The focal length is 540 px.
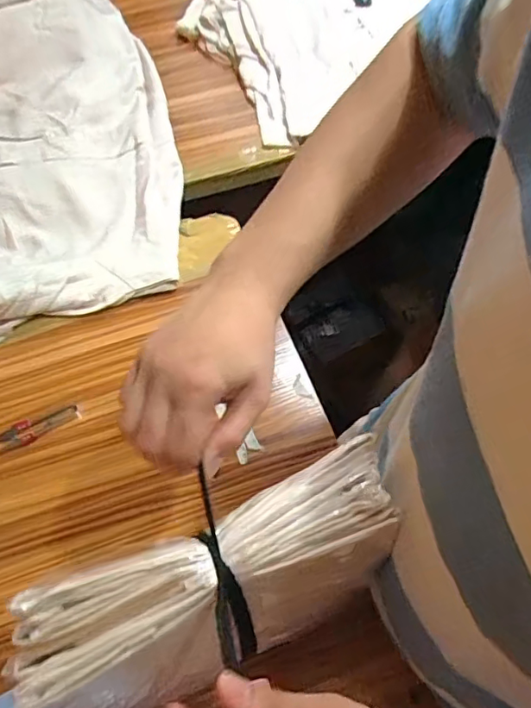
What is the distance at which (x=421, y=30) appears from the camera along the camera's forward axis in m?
0.397

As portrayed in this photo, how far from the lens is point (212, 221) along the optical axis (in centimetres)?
75.2

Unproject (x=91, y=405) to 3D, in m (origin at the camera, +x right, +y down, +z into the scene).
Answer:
(-0.198, 0.062, 0.605)

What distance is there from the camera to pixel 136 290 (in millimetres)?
676

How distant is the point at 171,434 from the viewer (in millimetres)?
336

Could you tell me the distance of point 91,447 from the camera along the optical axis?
580 millimetres

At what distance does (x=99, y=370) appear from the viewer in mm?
632

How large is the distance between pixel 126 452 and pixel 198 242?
301 mm

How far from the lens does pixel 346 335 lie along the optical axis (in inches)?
62.41

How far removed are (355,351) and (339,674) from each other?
1.189 meters

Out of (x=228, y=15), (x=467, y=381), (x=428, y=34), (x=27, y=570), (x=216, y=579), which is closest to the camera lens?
(x=467, y=381)

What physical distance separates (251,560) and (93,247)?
49.9 centimetres

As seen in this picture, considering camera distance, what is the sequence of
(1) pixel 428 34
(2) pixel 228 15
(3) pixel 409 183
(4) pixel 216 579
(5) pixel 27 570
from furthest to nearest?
(2) pixel 228 15, (5) pixel 27 570, (3) pixel 409 183, (1) pixel 428 34, (4) pixel 216 579

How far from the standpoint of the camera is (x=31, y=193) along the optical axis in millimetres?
728

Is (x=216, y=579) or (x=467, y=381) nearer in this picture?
(x=467, y=381)

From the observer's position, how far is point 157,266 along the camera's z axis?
2.259 ft

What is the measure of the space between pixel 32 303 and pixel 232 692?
518 mm

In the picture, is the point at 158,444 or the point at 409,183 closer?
the point at 158,444

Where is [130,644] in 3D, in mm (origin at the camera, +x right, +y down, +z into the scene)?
(-80, 172, 292)

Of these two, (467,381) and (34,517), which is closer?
(467,381)

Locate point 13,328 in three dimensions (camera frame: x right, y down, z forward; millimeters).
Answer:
(-298, -26, 645)

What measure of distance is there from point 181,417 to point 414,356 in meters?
0.892

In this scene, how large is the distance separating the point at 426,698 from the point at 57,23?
0.944 meters
